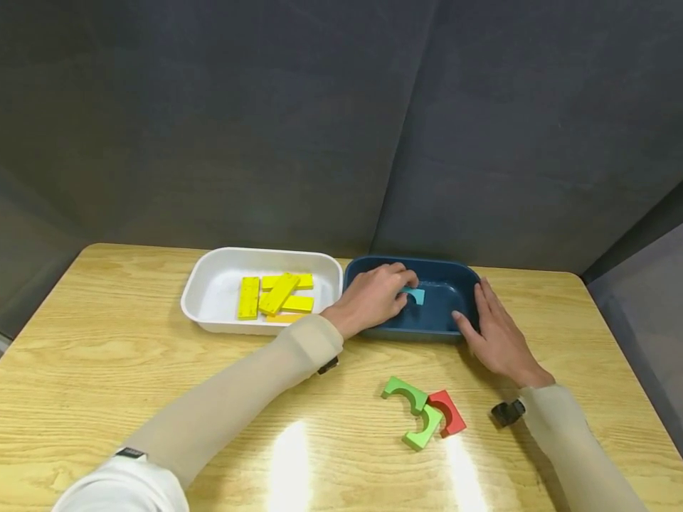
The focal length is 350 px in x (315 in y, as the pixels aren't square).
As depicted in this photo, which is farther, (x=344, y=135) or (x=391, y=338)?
(x=391, y=338)

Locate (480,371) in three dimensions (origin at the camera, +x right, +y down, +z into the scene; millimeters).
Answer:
(224, 207, 548)

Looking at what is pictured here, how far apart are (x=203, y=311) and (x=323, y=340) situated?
28.2 centimetres

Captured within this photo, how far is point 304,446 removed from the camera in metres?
0.47

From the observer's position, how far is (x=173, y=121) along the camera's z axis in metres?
0.47

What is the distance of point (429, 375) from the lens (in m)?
0.54

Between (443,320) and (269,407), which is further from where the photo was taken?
(443,320)

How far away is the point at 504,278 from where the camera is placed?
0.69 m

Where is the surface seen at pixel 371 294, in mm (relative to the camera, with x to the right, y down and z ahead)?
(41, 59, 473)

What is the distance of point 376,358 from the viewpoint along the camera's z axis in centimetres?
55.7

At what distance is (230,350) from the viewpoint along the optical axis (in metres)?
0.56

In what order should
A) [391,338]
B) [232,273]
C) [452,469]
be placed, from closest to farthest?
[452,469], [391,338], [232,273]

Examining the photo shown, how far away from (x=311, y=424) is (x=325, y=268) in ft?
0.97

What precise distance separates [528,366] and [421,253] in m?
0.29

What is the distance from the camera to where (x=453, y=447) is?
0.47 meters

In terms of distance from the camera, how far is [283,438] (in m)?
0.48

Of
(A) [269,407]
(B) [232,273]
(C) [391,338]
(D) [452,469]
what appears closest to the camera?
(D) [452,469]

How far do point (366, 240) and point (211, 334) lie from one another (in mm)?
312

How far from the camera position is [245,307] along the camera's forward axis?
59.5 centimetres

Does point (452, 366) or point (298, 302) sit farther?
point (298, 302)

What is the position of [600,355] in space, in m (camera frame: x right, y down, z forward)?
(0.451, 0.194, 0.580)

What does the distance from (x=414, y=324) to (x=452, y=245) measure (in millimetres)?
180

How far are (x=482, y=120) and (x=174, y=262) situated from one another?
1.956 ft
